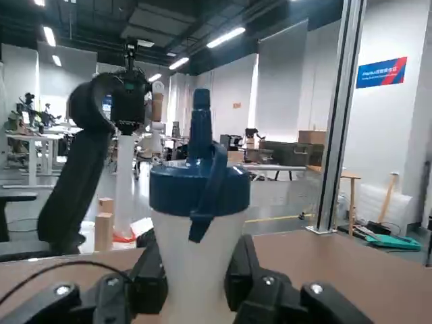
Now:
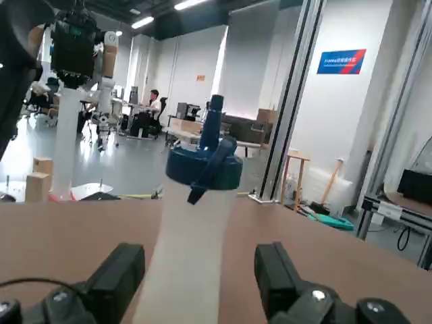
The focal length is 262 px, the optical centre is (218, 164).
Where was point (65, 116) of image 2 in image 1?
[122, 160]
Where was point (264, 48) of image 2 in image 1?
[297, 70]
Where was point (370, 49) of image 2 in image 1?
[412, 56]
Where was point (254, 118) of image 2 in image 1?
[296, 141]
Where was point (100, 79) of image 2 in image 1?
[151, 123]
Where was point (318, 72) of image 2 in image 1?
[357, 86]
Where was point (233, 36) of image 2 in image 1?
[264, 63]
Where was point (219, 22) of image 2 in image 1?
[249, 51]
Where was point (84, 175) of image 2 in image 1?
[141, 210]
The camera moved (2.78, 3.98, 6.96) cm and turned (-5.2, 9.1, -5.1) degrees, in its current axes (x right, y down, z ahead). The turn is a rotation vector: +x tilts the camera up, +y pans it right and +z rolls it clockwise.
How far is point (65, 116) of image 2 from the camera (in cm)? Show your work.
Match in image 1: (122, 160)
Lens distortion: small
Without the rotation = (122, 160) rotated by (5.2, -9.1, 5.1) degrees = (72, 124)
Parallax in y = 124 - 116 = 8 px, too small to triangulate
Depth ≈ 172.8 cm
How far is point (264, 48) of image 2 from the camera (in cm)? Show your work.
Match in image 1: (297, 70)
Lens distortion: small
Without the rotation = (297, 70) rotated by (5.2, -9.1, 5.1) degrees = (264, 52)
Parallax in y = 52 - 48 = 4 px, too small to triangulate
Depth ≈ 503.1 cm
